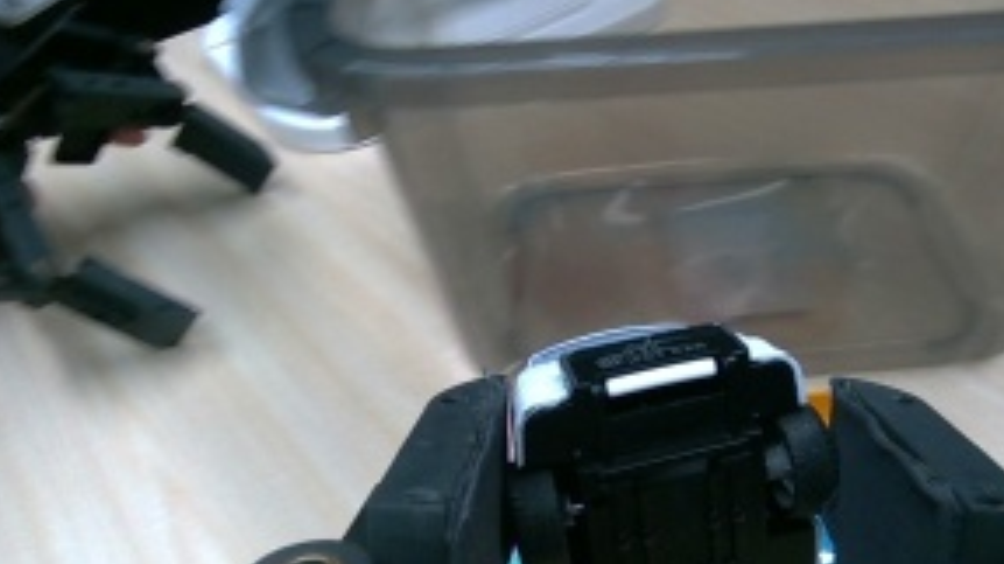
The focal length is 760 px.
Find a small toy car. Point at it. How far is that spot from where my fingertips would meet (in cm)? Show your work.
Where the fingertips would meet: at (664, 429), depth ~ 11.2 cm
Small toy car: at (673, 460), depth ~ 9.1 cm
Ahead = object depth - fingertip depth = 9.1 - 11.2 = -2.1 cm
Right of the fingertips ~ 0.0 cm
Down from the fingertips ~ 0.3 cm
Straight-line distance = sqrt(ahead**2 + right**2 + down**2) = sqrt((-2.1)**2 + 0.0**2 + 0.3**2) = 2.1 cm
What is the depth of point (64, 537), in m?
0.234
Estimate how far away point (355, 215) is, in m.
0.334
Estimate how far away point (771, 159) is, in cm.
17.9
